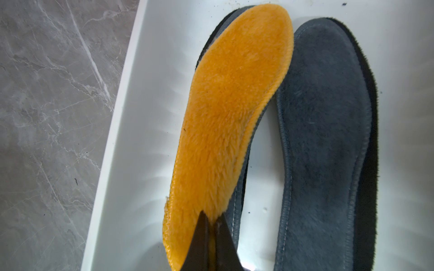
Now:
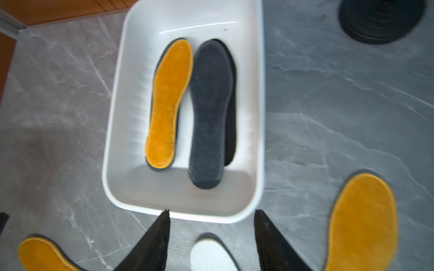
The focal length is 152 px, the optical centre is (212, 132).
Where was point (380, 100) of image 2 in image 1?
out of view
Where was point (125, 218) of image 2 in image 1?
out of view
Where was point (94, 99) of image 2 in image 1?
[76, 95]
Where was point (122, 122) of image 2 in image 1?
[132, 173]
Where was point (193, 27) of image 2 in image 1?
out of view
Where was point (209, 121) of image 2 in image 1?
[320, 193]
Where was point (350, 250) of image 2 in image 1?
out of view
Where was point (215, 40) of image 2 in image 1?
[333, 21]
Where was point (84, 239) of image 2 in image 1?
out of view
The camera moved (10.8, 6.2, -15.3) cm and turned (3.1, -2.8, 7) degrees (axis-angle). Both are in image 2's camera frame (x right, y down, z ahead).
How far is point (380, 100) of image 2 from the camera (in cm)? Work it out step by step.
Match in image 1: out of view, so can't triangulate
Estimated depth ≈ 24.3 cm
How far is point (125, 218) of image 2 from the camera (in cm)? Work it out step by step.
Match in image 1: out of view, so can't triangulate
Estimated depth ≈ 30.5 cm
